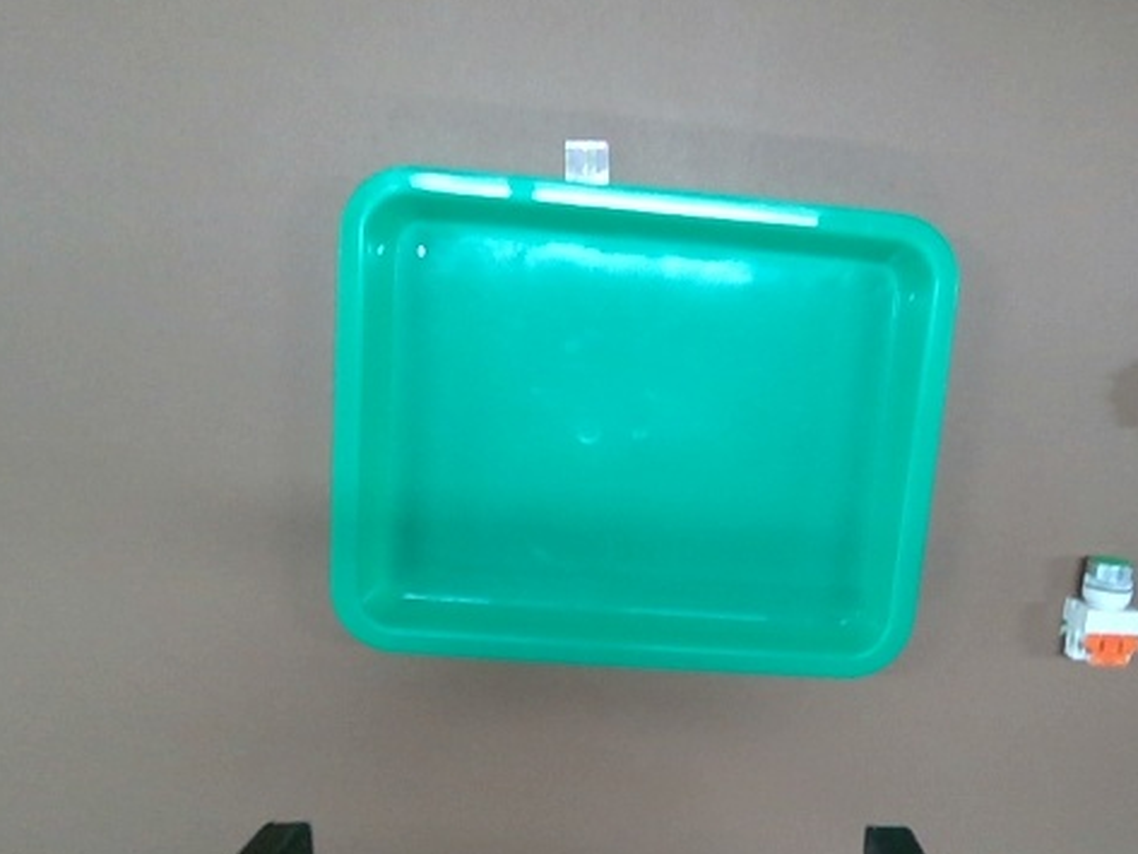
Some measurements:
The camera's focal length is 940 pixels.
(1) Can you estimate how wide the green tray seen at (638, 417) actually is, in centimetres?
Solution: roughly 32.9 cm
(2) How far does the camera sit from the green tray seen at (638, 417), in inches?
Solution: roughly 21.1 in
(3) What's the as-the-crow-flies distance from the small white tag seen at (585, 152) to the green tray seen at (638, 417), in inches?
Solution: roughly 5.8 in
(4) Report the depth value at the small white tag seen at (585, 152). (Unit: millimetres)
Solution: roughly 510 mm
